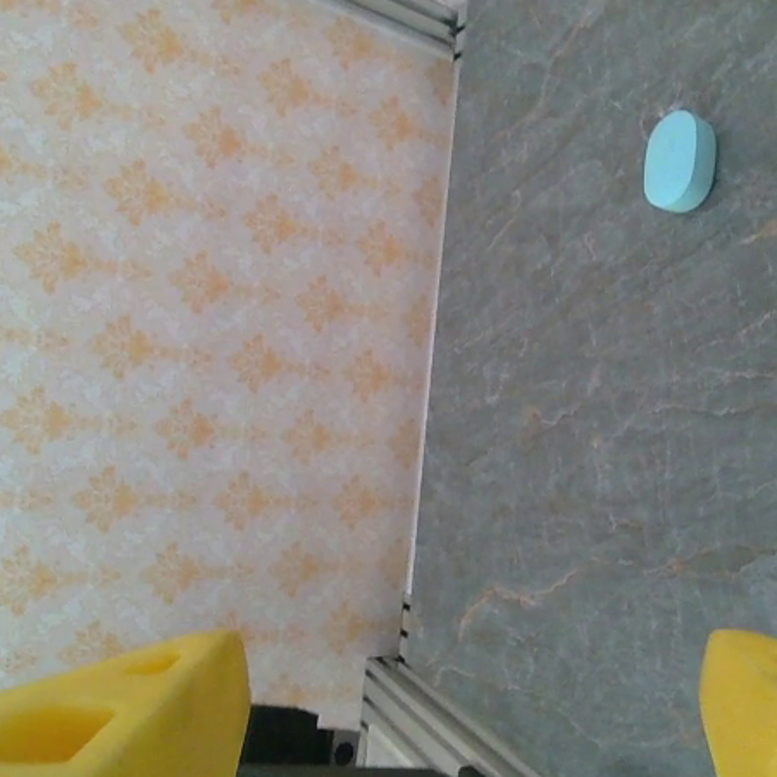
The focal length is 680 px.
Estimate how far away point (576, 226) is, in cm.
52.3
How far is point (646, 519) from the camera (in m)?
0.442
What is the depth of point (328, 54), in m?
0.710
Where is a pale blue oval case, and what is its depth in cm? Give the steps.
Location: (681, 154)
Edges: (672, 211), (688, 113)
Size in pixels = sqrt((688 - 672)^2 + (211 - 113)^2) = 99 px
True size ≈ 5.9 cm
Distance = focal length * true size / size in pixels = 680 * 5.9 / 99 = 40.5 cm
